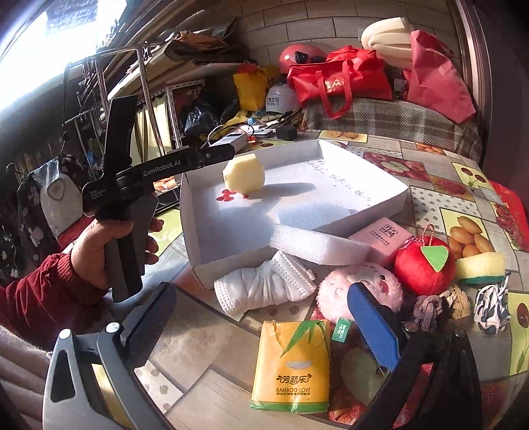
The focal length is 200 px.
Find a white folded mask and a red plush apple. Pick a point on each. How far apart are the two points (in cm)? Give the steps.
White folded mask: at (264, 288), depth ≈ 16.6 cm
Red plush apple: at (420, 265), depth ≈ 13.4 cm
Gap in the image plane ≈ 13.5 cm
Depth gap = 16.6 − 13.4 = 3.2 cm
Distance = √(gap in the image plane² + depth gap²) = √(13.5² + 3.2²) = 13.9 cm
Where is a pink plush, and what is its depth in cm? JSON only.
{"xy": [339, 293], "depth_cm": 13.7}
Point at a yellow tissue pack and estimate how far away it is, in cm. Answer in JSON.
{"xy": [293, 364], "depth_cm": 11.2}
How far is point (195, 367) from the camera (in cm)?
13.8
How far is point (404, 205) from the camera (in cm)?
26.4
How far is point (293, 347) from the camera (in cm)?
12.2
